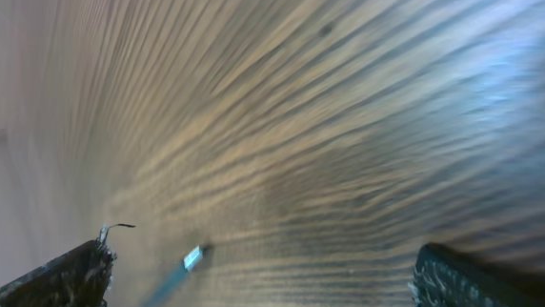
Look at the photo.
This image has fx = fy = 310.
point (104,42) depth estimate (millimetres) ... 242
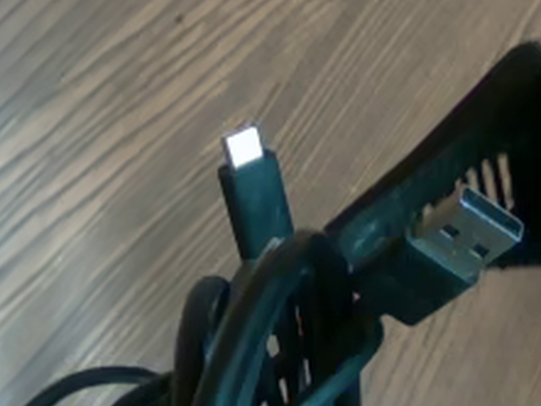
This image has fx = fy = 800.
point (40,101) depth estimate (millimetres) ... 338
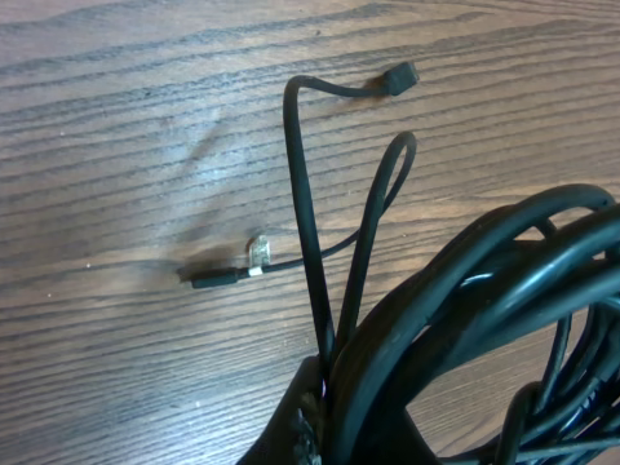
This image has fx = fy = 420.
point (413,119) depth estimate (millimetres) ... 253
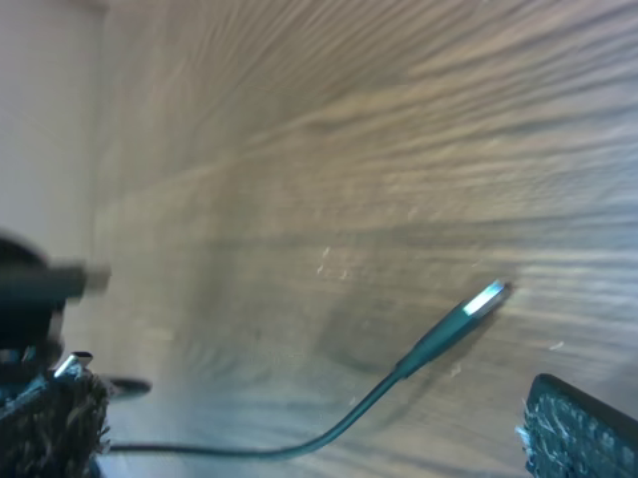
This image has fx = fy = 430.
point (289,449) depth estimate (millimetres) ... 267
